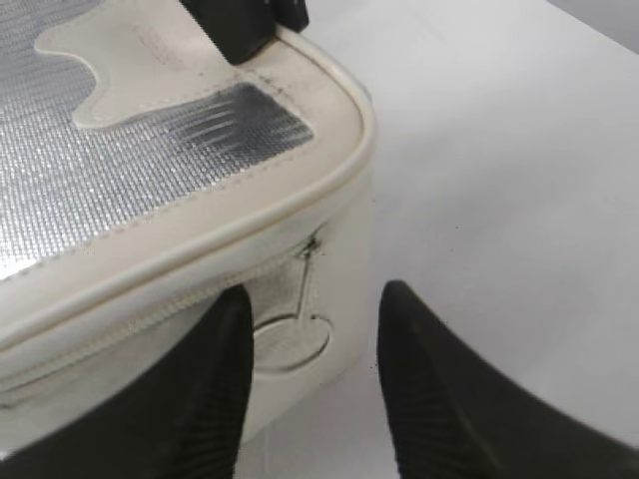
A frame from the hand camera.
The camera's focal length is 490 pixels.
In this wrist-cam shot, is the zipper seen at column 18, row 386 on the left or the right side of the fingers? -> I'd say left.
